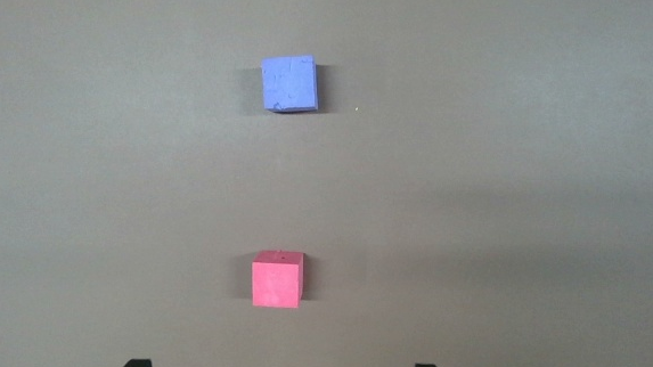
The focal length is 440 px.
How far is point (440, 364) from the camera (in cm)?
63.2
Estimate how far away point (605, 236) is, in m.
0.581
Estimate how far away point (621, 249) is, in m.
0.583
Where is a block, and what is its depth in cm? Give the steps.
Pixel: (288, 76)
Endpoints: (288, 55), (291, 111)
Size in pixels = √((291 − 288)² + (111 − 55)²) = 56 px
True size ≈ 6.4 cm
Depth = focal length × true size ÷ size in pixels = 440 × 6.4 ÷ 56 = 50.3 cm
